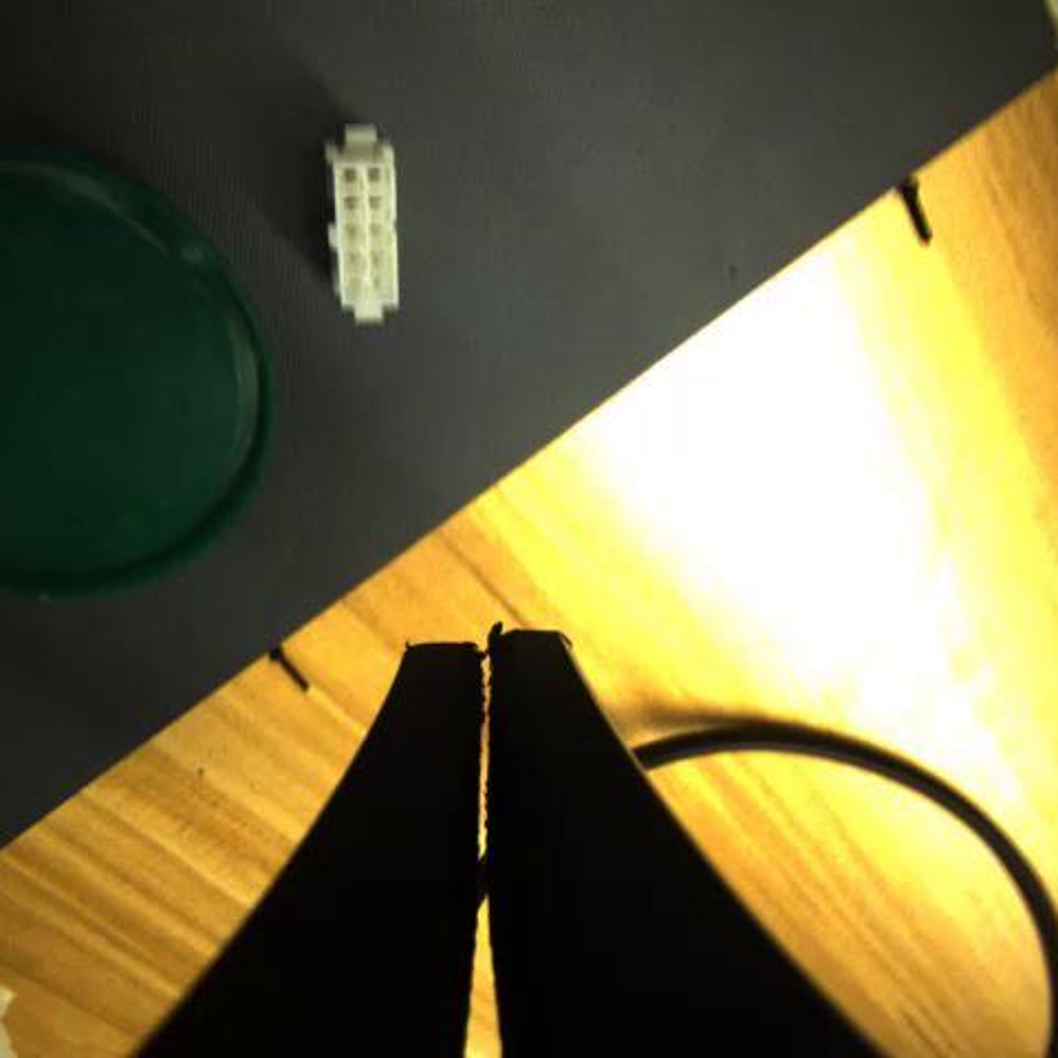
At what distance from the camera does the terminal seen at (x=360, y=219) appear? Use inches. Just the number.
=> 8.2
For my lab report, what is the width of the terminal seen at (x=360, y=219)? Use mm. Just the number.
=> 10
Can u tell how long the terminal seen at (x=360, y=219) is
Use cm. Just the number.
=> 3.1
